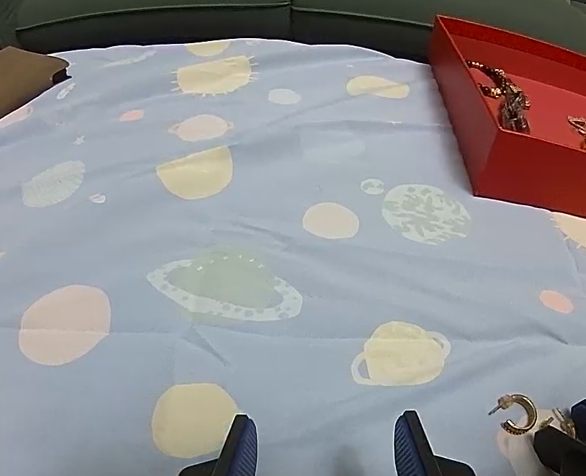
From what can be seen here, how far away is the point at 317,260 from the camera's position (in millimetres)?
215

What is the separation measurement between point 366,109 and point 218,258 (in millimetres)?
176

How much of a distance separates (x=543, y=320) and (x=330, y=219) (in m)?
0.12

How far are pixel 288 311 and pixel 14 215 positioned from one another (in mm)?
184

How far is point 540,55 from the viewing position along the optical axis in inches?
15.42

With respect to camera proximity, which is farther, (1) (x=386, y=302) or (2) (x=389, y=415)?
(1) (x=386, y=302)

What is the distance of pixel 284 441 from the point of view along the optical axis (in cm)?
15.1

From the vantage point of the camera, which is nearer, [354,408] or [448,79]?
[354,408]

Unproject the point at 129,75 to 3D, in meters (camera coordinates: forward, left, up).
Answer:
(0.364, 0.145, 0.150)

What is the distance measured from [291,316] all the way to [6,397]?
0.439 feet

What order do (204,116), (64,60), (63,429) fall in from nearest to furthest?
1. (63,429)
2. (204,116)
3. (64,60)

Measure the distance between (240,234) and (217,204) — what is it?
27 mm

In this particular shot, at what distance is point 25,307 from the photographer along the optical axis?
19.1cm

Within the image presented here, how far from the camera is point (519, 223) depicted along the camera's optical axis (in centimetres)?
24.1

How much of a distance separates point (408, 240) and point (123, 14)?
36.45 inches

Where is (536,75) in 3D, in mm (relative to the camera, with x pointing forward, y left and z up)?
(407, -253, 187)

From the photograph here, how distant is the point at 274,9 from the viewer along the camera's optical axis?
33.13 inches

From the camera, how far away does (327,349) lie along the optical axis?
0.18 metres

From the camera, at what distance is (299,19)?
854 mm

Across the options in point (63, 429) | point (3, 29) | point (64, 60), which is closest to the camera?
point (63, 429)

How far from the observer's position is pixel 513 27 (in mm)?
770

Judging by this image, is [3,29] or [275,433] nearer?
[275,433]

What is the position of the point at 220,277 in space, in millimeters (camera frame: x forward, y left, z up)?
(206, 34, -18)
